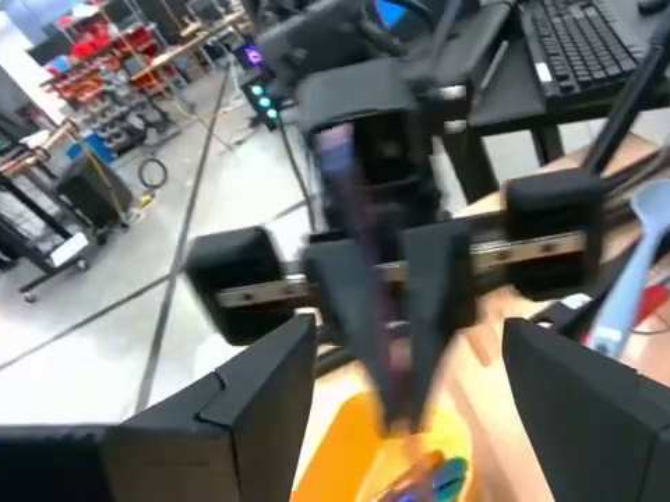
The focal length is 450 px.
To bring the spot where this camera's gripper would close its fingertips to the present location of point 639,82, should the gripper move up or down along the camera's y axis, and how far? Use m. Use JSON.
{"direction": "up", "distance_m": 0.192}

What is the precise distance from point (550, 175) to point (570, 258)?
43 millimetres

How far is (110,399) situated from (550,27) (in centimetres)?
236.0

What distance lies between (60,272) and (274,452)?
170.46 inches

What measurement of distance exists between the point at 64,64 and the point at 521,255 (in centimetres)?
551.4

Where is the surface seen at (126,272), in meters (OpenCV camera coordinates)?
(-1.448, 0.153, 3.262)

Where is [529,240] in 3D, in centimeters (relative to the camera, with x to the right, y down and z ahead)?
(8.6, -0.5, 19.3)

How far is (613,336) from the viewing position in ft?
0.915

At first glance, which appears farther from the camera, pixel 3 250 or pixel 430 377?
pixel 3 250

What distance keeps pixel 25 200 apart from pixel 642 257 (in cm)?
424.5

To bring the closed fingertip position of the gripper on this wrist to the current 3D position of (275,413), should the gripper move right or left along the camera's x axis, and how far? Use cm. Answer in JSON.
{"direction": "left", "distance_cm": 2.8}

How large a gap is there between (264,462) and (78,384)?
285.4 cm

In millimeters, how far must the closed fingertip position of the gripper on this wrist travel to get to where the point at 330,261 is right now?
84

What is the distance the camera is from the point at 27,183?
12.181 ft

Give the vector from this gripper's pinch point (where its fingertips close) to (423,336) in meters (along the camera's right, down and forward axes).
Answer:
(0.013, 0.011, 0.051)

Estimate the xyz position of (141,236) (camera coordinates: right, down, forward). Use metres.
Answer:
(-1.493, -0.112, 3.629)

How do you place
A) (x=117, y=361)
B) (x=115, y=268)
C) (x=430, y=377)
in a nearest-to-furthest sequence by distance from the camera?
(x=430, y=377)
(x=117, y=361)
(x=115, y=268)

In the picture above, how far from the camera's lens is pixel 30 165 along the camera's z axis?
3.396 metres

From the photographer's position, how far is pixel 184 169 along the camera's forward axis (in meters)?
4.354

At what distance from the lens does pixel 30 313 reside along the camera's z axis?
355.7 cm

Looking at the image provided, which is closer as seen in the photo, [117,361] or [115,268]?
[117,361]

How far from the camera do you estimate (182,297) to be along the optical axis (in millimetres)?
2641

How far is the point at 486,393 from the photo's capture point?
462 mm

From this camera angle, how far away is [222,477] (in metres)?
0.058

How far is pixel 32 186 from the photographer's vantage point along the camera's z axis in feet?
12.251

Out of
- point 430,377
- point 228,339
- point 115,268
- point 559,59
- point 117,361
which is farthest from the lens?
point 115,268
